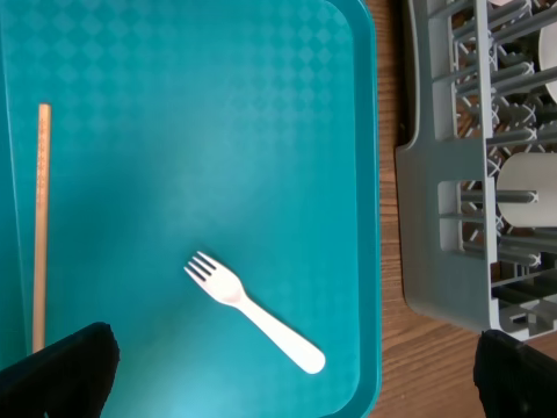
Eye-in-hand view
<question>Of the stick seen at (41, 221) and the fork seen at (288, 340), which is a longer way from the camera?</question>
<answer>fork</answer>
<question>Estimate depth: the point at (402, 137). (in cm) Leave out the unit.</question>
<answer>37.0</answer>
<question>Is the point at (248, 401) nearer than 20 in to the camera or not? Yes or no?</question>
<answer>Yes.</answer>
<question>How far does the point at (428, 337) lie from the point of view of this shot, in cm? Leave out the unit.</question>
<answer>39.5</answer>
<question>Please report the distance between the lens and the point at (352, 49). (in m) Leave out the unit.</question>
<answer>0.344</answer>
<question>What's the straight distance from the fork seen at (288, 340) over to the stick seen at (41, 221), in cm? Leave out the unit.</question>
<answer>21.7</answer>
